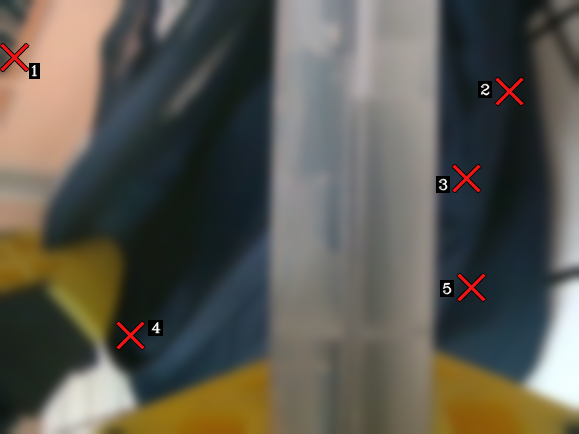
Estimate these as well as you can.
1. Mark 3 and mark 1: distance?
About 63 cm, straight-line.
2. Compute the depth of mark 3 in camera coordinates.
It's about 20 cm away.
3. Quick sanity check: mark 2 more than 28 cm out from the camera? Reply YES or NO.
NO
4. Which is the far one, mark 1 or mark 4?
Probably mark 1.
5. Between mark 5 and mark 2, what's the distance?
Close to 8 cm.
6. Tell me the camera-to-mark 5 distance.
I'd estimate 20 cm.
